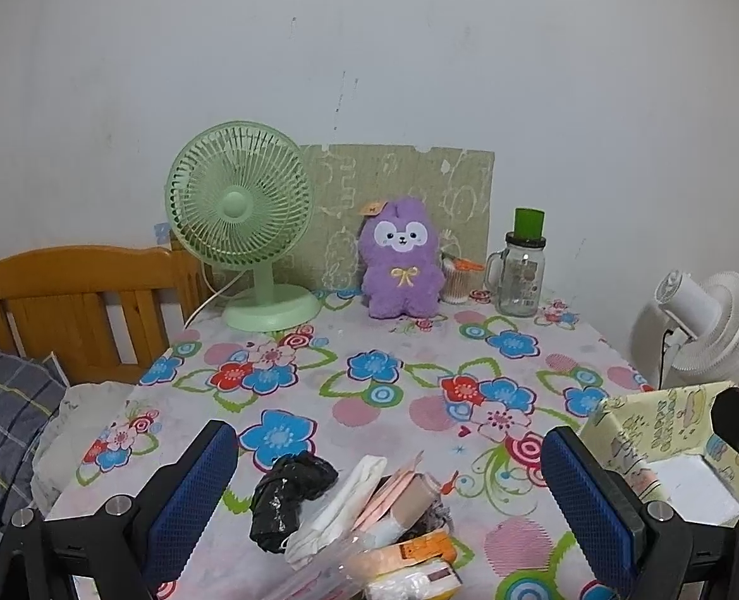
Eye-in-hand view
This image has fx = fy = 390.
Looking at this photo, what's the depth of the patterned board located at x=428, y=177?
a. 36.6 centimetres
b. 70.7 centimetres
b
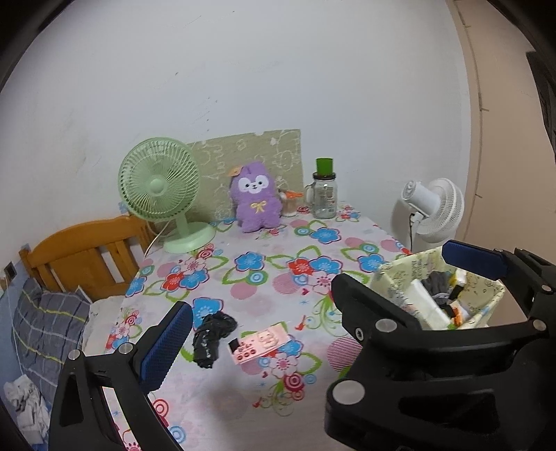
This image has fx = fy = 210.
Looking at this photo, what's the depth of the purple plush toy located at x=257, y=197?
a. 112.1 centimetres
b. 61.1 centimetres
b
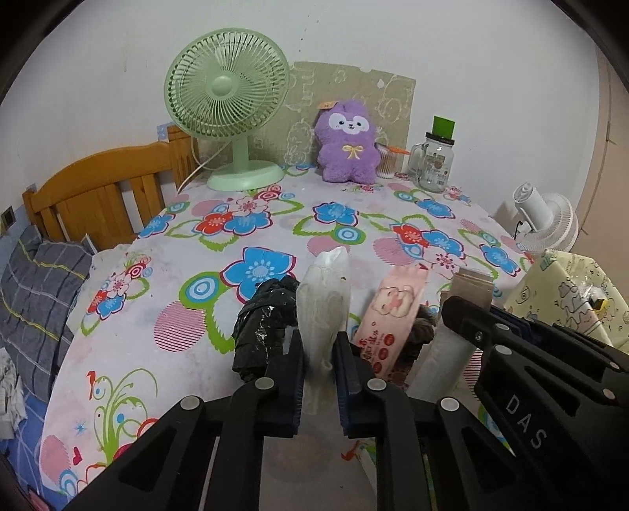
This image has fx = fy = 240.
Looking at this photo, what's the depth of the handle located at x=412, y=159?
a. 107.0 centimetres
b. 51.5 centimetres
b
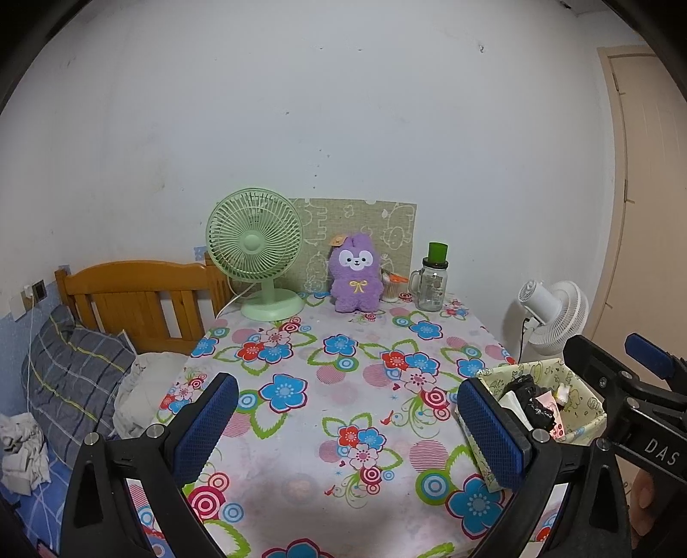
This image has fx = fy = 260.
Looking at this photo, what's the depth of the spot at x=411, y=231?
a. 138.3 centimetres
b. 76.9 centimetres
b
